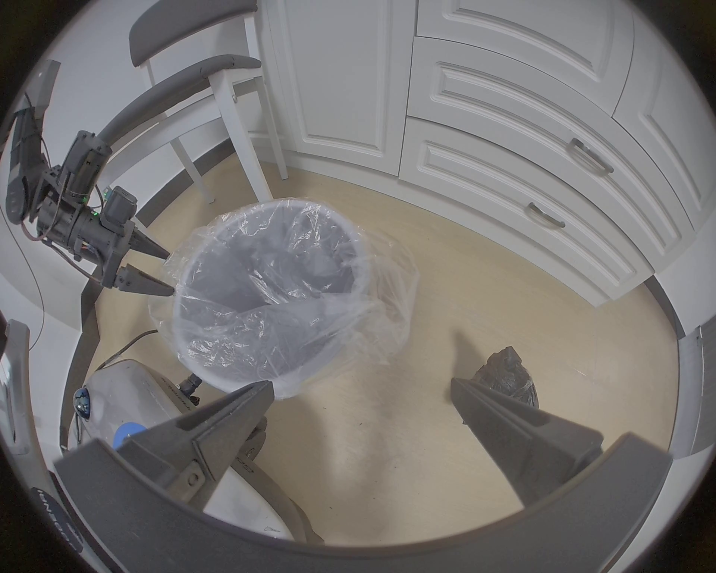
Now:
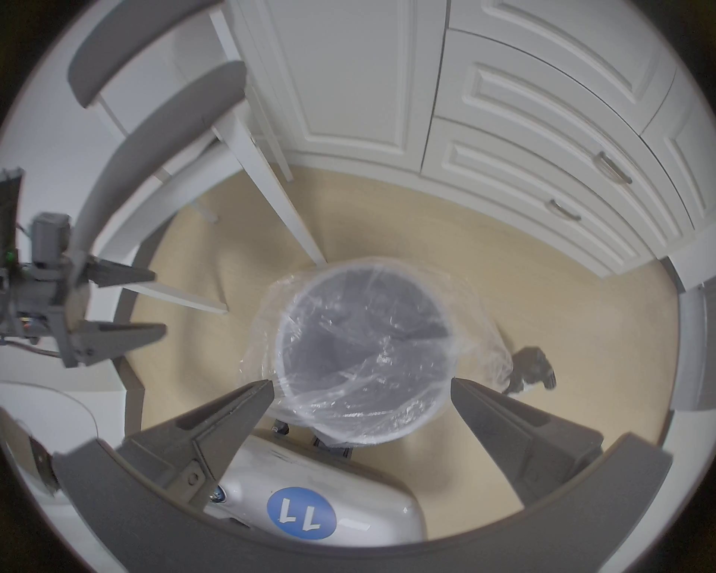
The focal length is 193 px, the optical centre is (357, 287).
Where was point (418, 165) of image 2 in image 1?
[396, 168]
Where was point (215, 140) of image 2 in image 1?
[209, 95]
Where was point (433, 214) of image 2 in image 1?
[408, 219]
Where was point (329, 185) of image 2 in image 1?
[317, 186]
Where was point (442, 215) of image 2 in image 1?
[418, 221]
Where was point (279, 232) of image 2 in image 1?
hidden
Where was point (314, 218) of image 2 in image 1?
hidden
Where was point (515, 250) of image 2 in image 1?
[495, 262]
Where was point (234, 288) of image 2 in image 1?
hidden
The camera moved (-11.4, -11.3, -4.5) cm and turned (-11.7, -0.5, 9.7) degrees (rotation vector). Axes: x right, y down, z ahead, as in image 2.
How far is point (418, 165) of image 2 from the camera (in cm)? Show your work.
In image 1: (396, 168)
Lens distortion: too large to triangulate
Estimated depth ≈ 45.4 cm
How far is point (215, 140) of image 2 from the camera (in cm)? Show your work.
In image 1: (209, 95)
Lens distortion: too large to triangulate
Estimated depth ≈ 14.5 cm
